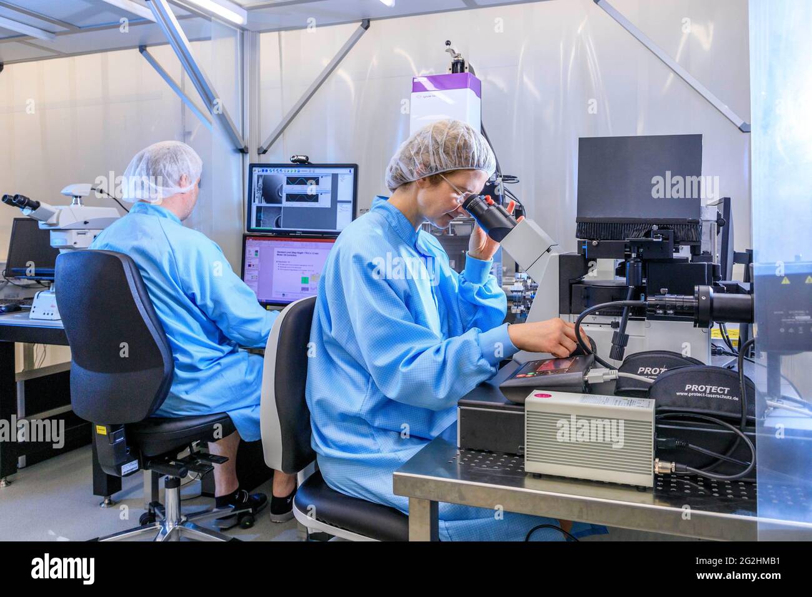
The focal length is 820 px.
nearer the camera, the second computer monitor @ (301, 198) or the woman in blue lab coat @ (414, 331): woman in blue lab coat
